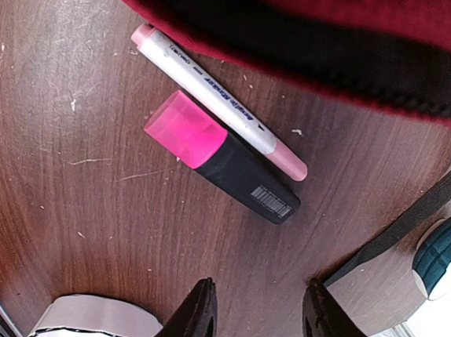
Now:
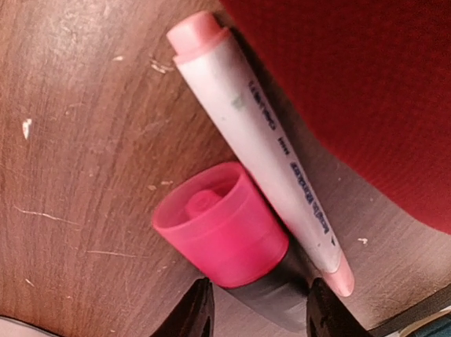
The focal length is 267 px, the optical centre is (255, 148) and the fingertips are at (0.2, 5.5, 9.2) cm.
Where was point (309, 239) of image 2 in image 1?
[238, 124]
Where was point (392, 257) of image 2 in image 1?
[337, 148]
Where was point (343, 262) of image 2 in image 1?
[282, 146]
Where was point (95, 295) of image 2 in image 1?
[128, 226]
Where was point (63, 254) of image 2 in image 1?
[102, 191]
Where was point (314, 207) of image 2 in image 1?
[232, 102]
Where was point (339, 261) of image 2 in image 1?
[274, 143]
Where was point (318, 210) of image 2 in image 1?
[237, 104]
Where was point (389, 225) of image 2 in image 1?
[312, 116]
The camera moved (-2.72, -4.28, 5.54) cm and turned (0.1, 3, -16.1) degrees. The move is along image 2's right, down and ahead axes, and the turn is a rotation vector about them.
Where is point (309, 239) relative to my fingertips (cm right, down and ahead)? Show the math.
Match in image 1: (238, 124)
Lens distortion: small
With the camera's turn undone = (238, 124) rotated by (-0.1, -3, 16.1) degrees = (231, 119)
Parallax in y = 119 - 239 = -120 px
Pixels from centre = 119 - 148 = -29 px
Depth = (focal length * move down - pixels from centre * move ahead) / parallax = (267 * (-4.28) - (-29) * 5.54) / (-120) = (-1142.76 - (-160.66)) / (-120) = -982.1 / (-120) = 8.2 cm
Right of the camera ≈ 1.8 cm
Down from the camera ≈ 2.9 cm
From the fingertips = (right, down, depth) - fingertips = (1.8, 2.9, 8.2) - (0.2, 5.5, 9.2) = (1.6, -2.6, -1.0) cm
Between the fingers? no
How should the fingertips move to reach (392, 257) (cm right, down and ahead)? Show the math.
Match in image 1: (337, 148)
Lens distortion: too large to triangulate
Estimated depth ≈ 11.7 cm
Right of the camera ≈ 7.1 cm
Down from the camera ≈ 5.6 cm
From the fingertips = (right, down, depth) - fingertips = (7.1, 5.6, 11.7) - (0.2, 5.5, 9.2) = (6.9, 0.1, 2.5) cm
Between the fingers? no
